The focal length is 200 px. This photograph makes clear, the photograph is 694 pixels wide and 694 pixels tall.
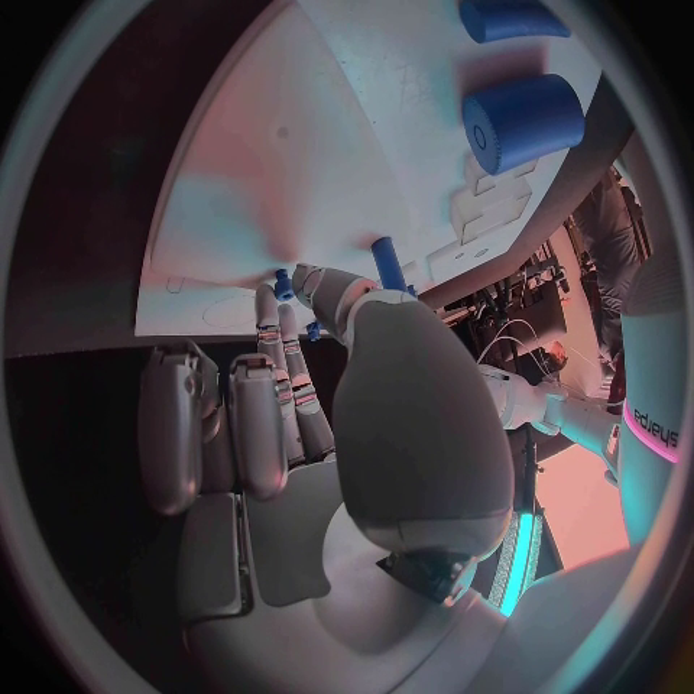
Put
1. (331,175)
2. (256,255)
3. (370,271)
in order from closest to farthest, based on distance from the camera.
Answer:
(331,175)
(256,255)
(370,271)

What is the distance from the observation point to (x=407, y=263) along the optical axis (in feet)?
0.700

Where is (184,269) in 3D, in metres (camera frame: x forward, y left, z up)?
(0.094, 0.099, 0.038)

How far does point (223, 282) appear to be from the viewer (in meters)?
0.125

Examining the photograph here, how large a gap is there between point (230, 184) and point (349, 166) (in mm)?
57

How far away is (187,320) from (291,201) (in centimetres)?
13.6

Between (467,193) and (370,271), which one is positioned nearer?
(467,193)

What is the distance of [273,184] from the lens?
0.076m

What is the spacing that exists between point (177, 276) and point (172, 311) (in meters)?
0.044

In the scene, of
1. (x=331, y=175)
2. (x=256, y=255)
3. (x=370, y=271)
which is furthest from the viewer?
(x=370, y=271)

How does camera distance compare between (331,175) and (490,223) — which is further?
(490,223)

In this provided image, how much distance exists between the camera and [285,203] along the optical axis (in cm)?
8.9

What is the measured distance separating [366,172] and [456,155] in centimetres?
5.9

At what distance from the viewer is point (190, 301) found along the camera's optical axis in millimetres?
125

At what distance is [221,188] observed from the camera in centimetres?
6.5

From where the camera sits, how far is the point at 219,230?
84 mm

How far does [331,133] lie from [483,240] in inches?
8.50

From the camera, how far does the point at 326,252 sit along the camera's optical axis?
14.5cm

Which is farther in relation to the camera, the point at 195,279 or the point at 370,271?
the point at 370,271

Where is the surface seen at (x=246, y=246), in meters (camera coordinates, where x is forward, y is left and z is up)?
(0.105, 0.059, 0.049)

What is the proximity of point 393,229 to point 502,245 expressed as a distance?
0.752 ft

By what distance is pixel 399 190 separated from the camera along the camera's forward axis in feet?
0.347

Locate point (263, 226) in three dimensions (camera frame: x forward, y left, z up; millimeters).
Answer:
(97, 45, 54)
